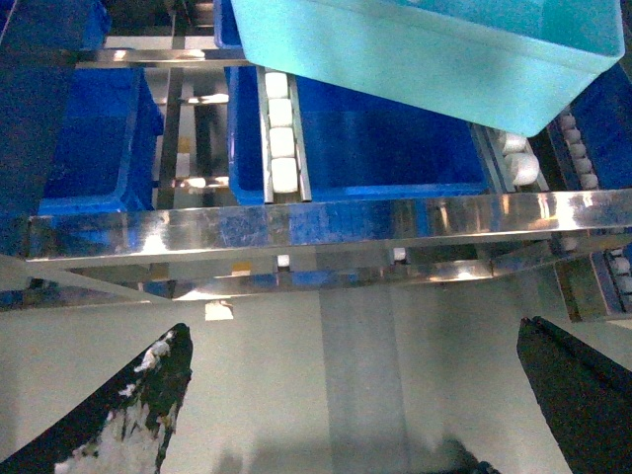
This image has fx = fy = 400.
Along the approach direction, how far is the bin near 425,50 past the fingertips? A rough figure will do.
29 centimetres
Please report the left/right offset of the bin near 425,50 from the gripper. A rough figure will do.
8 centimetres right
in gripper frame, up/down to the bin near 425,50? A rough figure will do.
4 centimetres up
